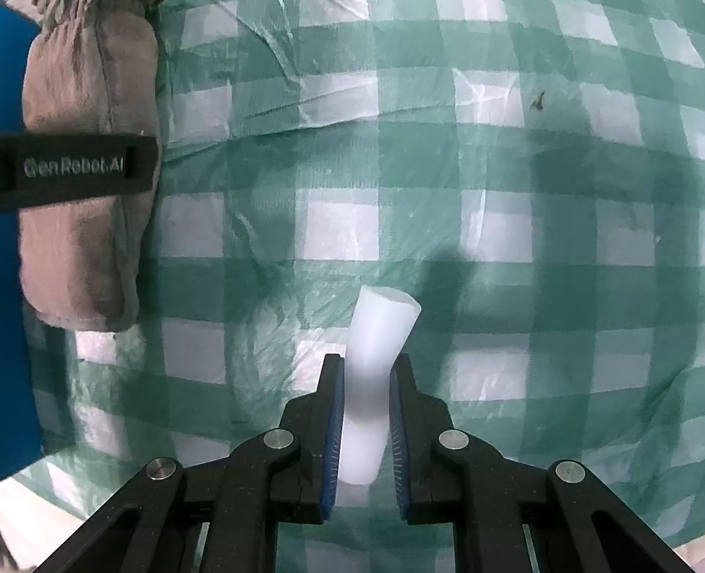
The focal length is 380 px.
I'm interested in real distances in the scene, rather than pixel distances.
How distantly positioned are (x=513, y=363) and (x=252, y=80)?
178 millimetres

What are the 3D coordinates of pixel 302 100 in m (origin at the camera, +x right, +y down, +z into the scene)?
(-0.023, -0.084, 0.158)

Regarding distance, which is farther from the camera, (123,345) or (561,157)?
(123,345)

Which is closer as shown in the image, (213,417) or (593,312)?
(593,312)

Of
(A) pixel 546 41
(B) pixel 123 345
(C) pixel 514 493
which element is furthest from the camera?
(B) pixel 123 345

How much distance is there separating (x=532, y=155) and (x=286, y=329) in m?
0.133

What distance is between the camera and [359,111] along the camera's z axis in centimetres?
15.6

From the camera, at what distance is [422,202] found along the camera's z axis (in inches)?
6.12

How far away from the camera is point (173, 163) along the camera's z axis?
167 mm

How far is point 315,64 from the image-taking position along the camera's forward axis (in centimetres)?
15.7

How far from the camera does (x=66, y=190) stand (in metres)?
0.085

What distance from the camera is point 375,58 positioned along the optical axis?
153mm

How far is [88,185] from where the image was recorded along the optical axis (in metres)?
0.092

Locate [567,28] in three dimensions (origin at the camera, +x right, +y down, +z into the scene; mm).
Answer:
(109, -131, 139)

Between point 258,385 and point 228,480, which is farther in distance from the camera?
point 258,385

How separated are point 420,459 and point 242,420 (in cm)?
12.0

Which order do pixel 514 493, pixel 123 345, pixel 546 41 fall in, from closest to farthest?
pixel 514 493 → pixel 546 41 → pixel 123 345

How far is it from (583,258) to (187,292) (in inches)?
7.21

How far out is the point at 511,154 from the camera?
14.9 cm

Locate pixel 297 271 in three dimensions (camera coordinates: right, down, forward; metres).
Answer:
(-0.023, -0.006, 0.163)

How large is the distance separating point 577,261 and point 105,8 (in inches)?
10.06

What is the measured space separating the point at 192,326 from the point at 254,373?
0.123 feet

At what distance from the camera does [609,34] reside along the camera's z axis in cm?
13.5
